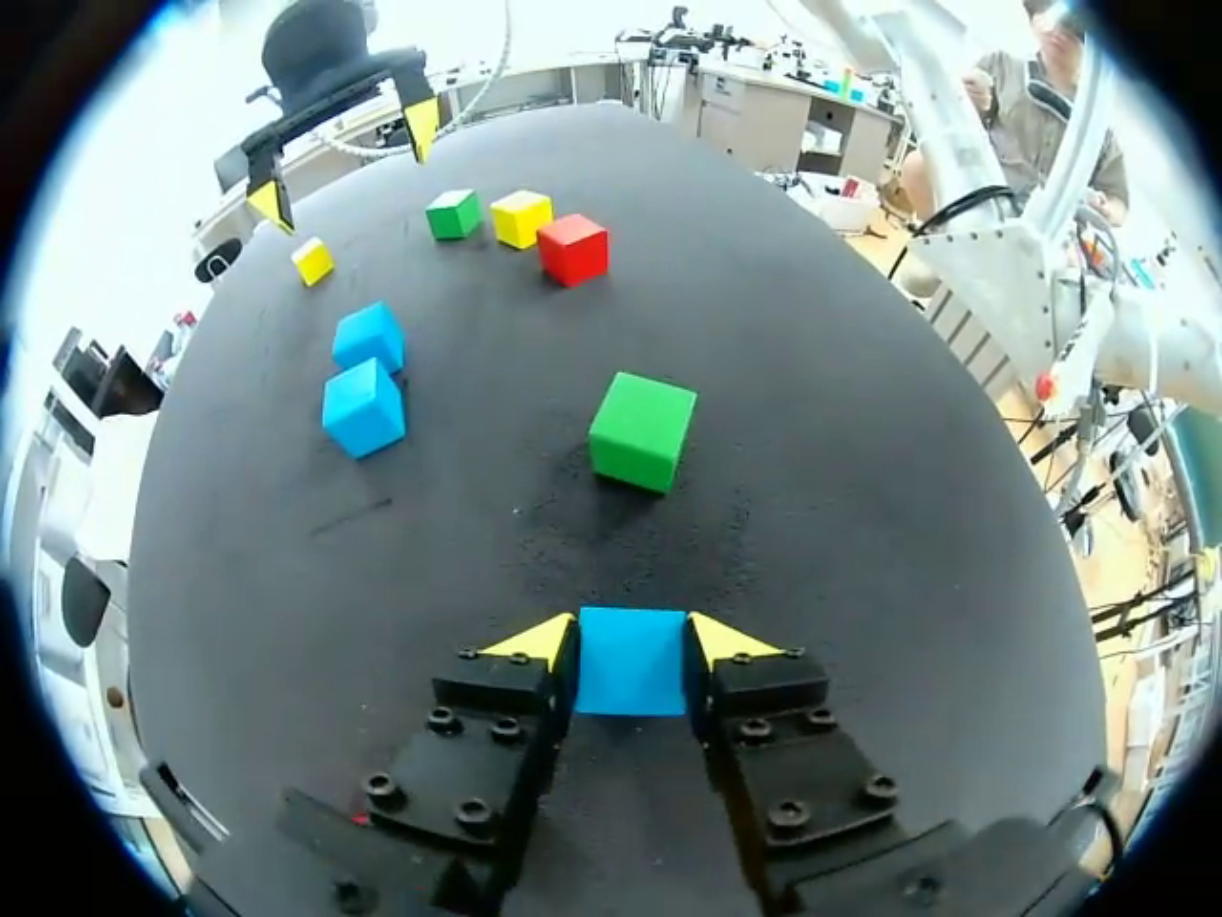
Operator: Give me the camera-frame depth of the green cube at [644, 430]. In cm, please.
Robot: ~13.6 centimetres
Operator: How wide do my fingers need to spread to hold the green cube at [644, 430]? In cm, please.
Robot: ~3.1 centimetres
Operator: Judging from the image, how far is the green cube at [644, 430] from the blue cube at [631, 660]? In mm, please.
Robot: ~74 millimetres
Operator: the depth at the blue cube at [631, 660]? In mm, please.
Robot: ~101 millimetres
